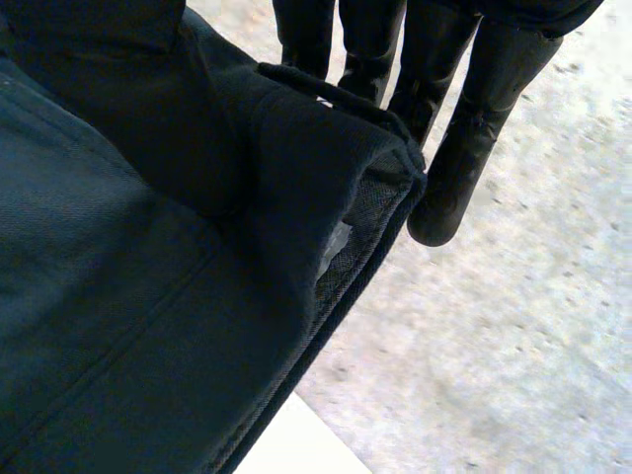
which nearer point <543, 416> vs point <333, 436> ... Point <543, 416>
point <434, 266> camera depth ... 0.52 m
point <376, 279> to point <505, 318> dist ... 0.17 m
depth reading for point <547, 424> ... 0.47 m
